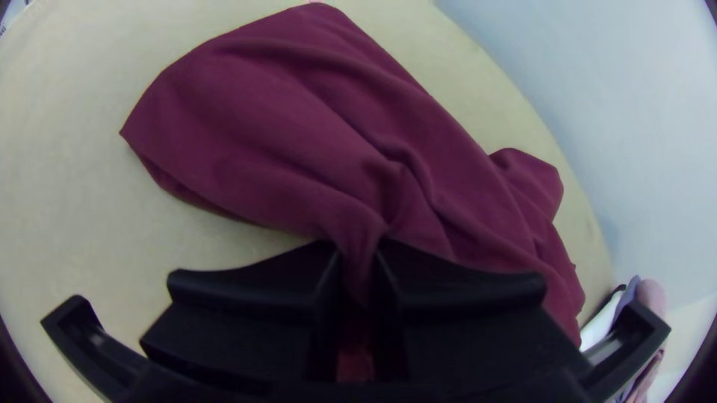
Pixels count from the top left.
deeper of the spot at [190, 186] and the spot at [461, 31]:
the spot at [461, 31]
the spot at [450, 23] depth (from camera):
27.0 cm
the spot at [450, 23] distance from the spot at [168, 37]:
30.4 cm
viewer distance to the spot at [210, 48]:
10.8 cm
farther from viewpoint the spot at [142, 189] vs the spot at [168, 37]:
the spot at [168, 37]
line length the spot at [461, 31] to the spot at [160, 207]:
34.5 cm
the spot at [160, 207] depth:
9.7 cm
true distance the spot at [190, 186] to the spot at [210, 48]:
7.3 cm
